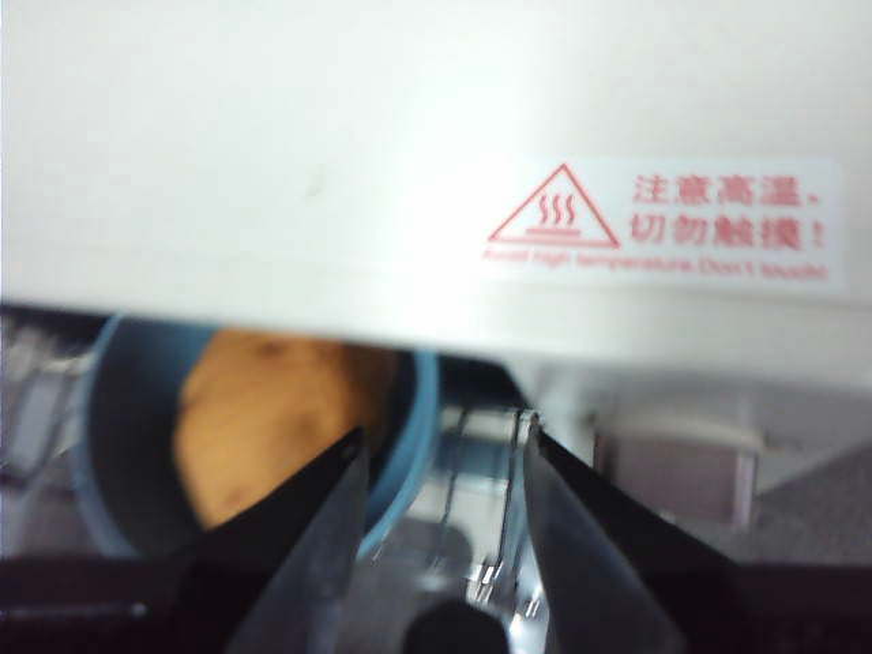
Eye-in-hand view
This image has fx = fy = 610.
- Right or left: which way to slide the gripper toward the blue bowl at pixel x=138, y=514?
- left
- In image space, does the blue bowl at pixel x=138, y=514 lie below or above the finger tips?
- below
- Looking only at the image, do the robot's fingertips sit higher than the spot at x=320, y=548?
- yes
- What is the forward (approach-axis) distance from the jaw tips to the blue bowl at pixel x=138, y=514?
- 43 millimetres
